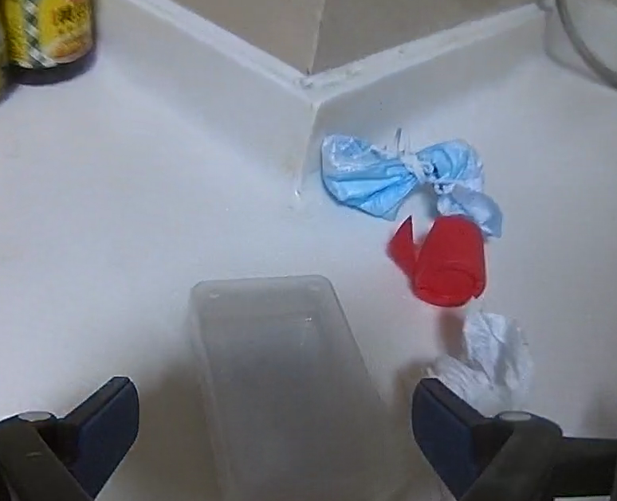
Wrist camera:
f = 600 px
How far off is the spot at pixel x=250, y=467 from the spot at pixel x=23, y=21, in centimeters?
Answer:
I get 28.1 cm.
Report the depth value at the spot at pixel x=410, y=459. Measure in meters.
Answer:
0.211 m.
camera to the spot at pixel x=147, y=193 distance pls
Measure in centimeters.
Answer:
I'd say 28.7 cm.
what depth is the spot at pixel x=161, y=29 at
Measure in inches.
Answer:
It's roughly 12.6 in from the lens.
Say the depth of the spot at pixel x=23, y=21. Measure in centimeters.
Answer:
30.5 cm from the camera.
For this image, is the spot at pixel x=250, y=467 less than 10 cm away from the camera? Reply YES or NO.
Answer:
NO
